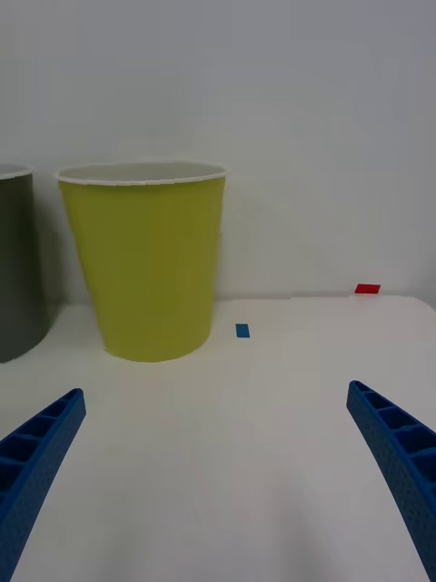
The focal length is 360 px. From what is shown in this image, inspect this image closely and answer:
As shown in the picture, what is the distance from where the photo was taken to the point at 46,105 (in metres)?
0.469

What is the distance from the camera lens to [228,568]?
0.251 meters

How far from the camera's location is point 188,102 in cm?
48.1

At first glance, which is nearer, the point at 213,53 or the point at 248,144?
the point at 213,53

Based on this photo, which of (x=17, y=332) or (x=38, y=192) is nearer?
(x=17, y=332)

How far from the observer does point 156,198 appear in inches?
14.03

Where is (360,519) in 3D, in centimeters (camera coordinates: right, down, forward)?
(11.5, 18.2, 28.2)

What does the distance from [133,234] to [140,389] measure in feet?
0.593

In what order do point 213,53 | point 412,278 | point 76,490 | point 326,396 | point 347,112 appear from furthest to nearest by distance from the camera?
point 412,278
point 347,112
point 213,53
point 326,396
point 76,490

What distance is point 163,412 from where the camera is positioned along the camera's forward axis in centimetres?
38.7

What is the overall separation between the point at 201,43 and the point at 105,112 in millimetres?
152

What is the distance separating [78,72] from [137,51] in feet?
0.265

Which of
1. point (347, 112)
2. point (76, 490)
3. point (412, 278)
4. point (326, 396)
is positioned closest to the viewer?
point (76, 490)

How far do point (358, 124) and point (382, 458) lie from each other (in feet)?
1.699

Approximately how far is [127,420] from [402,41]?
582 mm

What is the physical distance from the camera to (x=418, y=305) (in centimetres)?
61.8

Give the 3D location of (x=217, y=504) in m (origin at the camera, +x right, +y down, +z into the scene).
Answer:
(0.001, 0.176, 0.294)

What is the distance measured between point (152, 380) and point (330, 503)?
0.762 ft

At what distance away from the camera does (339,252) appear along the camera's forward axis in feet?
2.002

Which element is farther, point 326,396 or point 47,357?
point 47,357

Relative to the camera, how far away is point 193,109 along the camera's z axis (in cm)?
48.6

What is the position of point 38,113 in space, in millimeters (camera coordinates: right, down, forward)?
(-238, -239, 472)

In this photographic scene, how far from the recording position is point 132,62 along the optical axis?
17.82 inches
